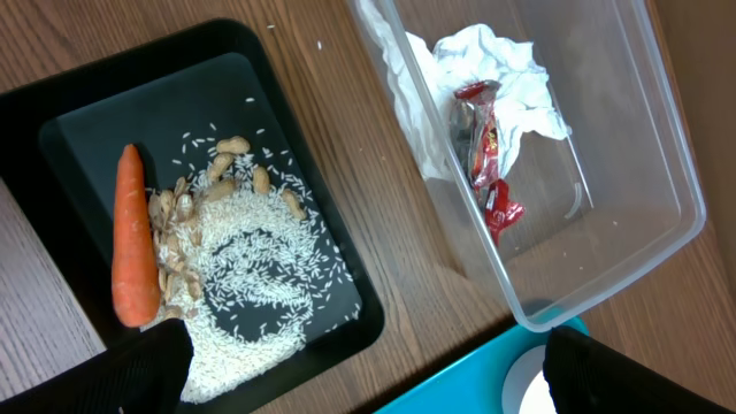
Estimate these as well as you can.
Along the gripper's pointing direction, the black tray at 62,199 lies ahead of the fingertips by 179 millimetres.
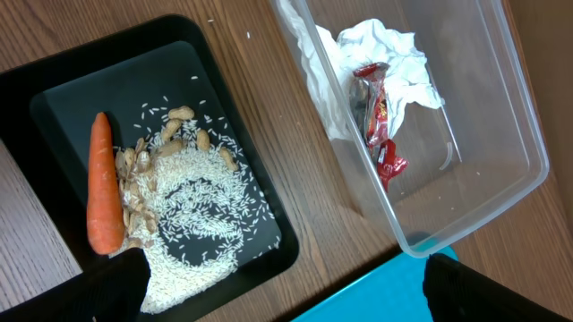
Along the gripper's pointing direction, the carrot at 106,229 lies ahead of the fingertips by 142 millimetres.
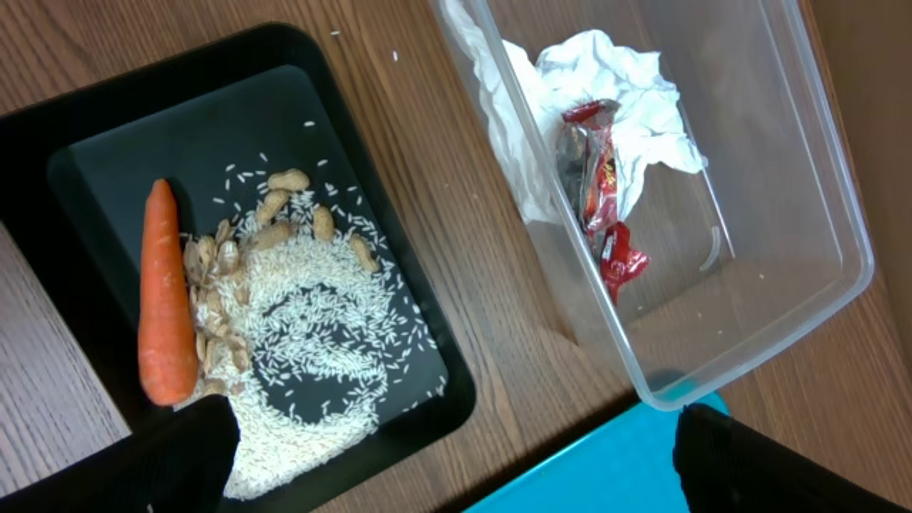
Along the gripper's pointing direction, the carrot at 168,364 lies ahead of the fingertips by 142 millimetres.
